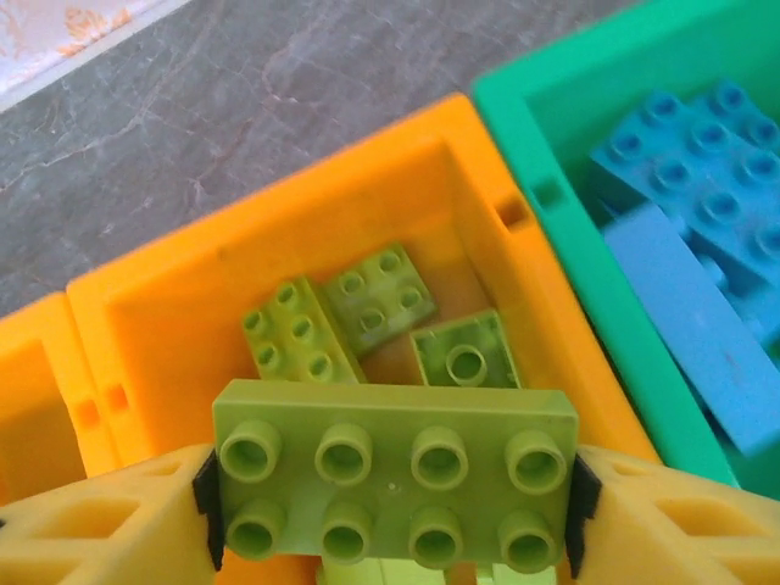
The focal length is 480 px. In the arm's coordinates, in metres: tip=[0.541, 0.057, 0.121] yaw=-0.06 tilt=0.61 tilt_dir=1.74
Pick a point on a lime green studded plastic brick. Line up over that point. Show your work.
Lime green studded plastic brick: at (347, 474)
Spot straight below the gripper: (396, 467)
Offset right in the image ~ -0.006 m
Offset up in the image ~ 0.002 m
Image right, in the arm's axes = (cos(yaw), sin(yaw)) = (cos(-0.06), sin(-0.06)) = (0.998, -0.060)
Image up, in the arm's axes = (-sin(yaw), cos(yaw)) = (0.060, 0.998)
Move = offset right * image right + offset up * image up = -0.006 * (0.998, -0.060) + 0.002 * (0.060, 0.998) = (-0.006, 0.002) m
Target = tip + move = (0.541, 0.057) + (-0.006, 0.002) = (0.535, 0.059) m
Distance to move = sqrt((-0.006)**2 + 0.002**2) = 0.006 m
Lined up to begin with (within 0.02 m)? 0.006 < 0.02, so yes
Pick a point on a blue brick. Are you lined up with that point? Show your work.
Blue brick: at (722, 358)
Spot straight below the gripper: (396, 467)
Offset right in the image ~ 0.077 m
Offset up in the image ~ 0.022 m
Image right, in the arm's axes = (cos(yaw), sin(yaw)) = (cos(-0.06), sin(-0.06)) = (0.998, -0.060)
Image up, in the arm's axes = (-sin(yaw), cos(yaw)) = (0.060, 0.998)
Move = offset right * image right + offset up * image up = 0.077 * (0.998, -0.060) + 0.022 * (0.060, 0.998) = (0.078, 0.017) m
Target = tip + move = (0.541, 0.057) + (0.078, 0.017) = (0.619, 0.074) m
Distance to move = sqrt(0.078**2 + 0.017**2) = 0.080 m
Lined up (within 0.02 m)? 0.080 >= 0.02, so no
